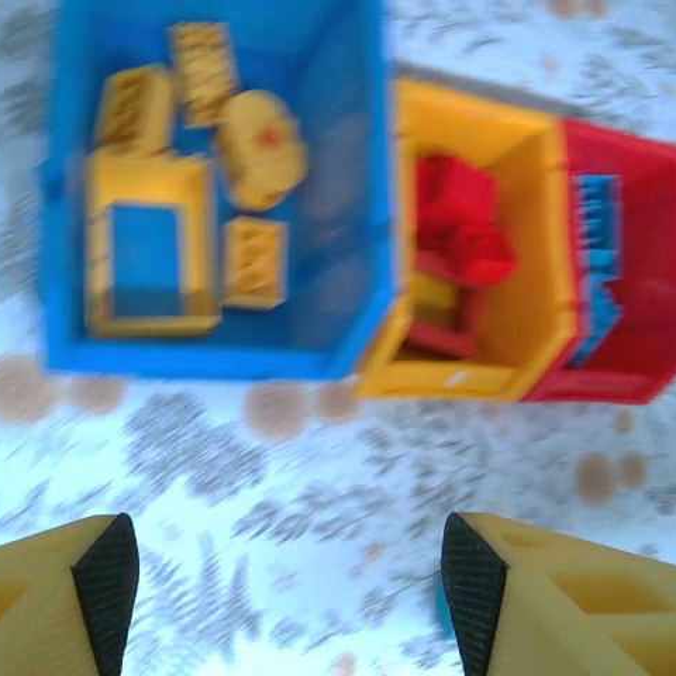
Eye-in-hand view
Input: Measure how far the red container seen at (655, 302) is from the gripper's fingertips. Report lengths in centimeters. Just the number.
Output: 40.5
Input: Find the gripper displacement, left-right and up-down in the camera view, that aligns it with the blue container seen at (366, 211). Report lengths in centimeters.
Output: right: 3.9; up: 1.2
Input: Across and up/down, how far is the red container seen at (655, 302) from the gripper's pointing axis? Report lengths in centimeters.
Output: right: 26.7; down: 7.5
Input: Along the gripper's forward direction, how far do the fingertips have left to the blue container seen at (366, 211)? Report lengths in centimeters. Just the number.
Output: 19.1
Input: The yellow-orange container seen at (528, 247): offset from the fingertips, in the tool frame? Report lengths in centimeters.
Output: right: 15.4; down: 2.6; forward: 26.6
